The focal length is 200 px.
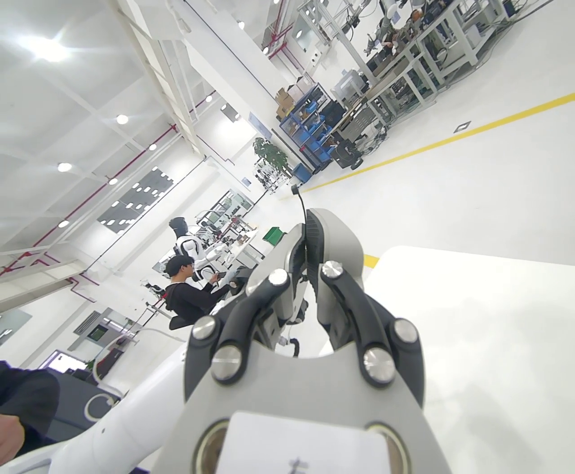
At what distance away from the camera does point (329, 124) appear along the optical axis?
4531 mm

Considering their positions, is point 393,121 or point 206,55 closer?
point 393,121

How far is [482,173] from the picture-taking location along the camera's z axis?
1424mm

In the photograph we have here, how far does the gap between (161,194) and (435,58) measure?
304.19 inches

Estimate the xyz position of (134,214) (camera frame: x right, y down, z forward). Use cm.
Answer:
(-536.1, -22.0, 630.5)

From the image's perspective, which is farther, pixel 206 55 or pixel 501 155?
pixel 206 55

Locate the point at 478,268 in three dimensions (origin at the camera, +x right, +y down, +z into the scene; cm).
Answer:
(31.4, 8.4, 36.3)

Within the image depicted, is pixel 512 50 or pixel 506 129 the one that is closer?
pixel 506 129

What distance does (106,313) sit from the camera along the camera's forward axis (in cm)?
577.8

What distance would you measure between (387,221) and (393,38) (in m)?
3.300

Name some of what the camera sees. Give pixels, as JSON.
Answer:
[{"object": "zip tie", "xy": [300, 202]}]

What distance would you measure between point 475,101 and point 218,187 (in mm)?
6971

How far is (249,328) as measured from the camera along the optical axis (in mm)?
70

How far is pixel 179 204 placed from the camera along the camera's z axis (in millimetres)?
6643

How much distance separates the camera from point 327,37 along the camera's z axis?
3.360 meters

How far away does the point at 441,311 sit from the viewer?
1.169ft

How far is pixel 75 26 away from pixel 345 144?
543.4cm

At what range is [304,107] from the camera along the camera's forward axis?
4.767 meters
